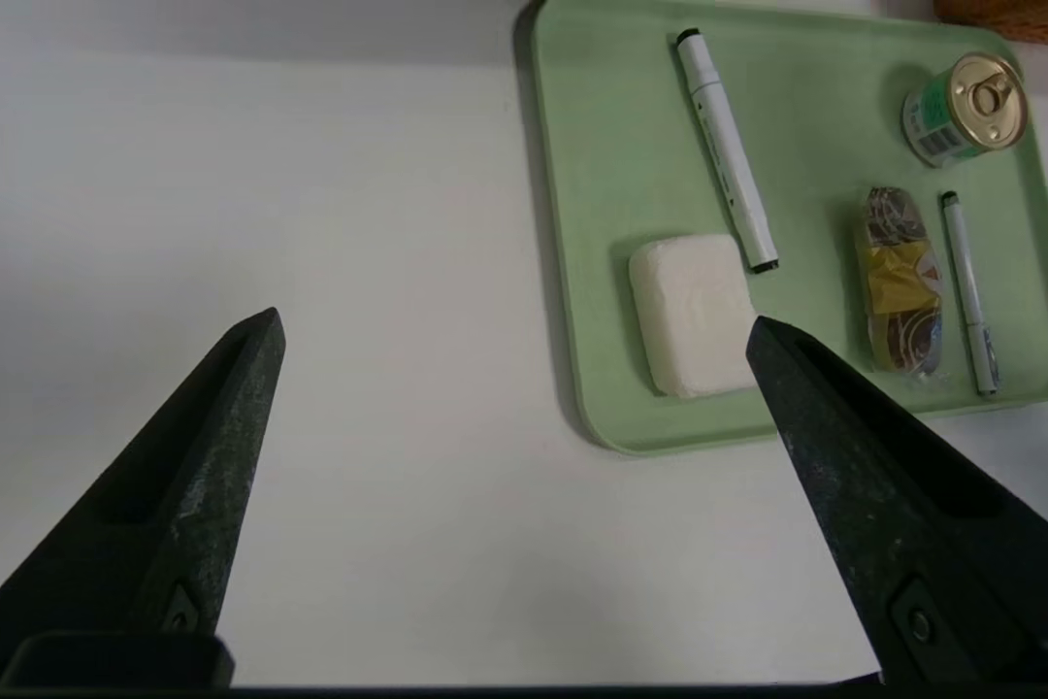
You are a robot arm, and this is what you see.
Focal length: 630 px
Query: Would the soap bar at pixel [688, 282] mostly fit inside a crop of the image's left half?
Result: no
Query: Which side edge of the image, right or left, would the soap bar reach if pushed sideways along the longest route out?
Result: left
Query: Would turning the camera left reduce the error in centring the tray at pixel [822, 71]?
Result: no
